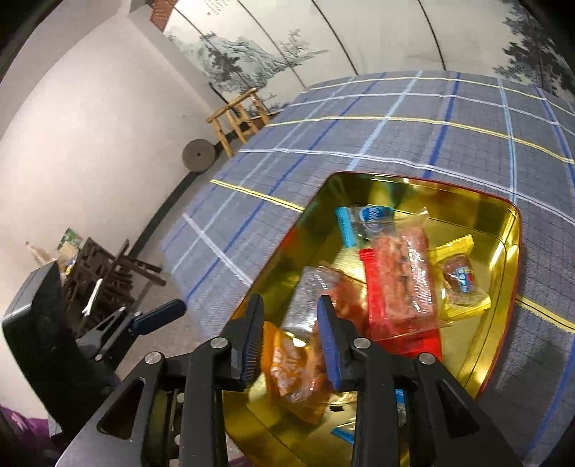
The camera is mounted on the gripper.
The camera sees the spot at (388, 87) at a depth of 14.2 in.
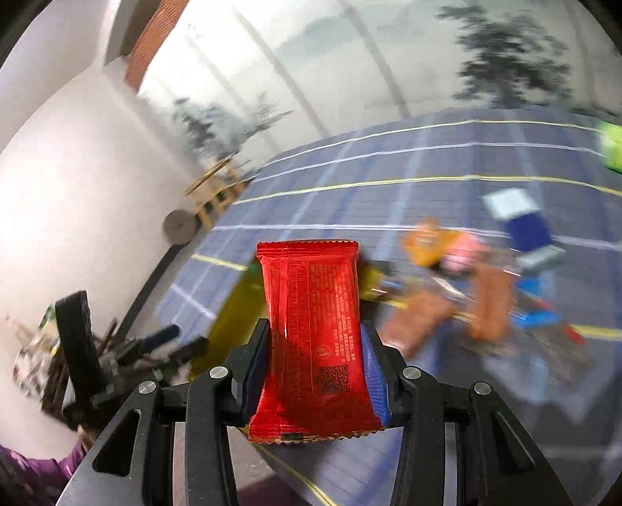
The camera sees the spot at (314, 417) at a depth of 3.5 in.
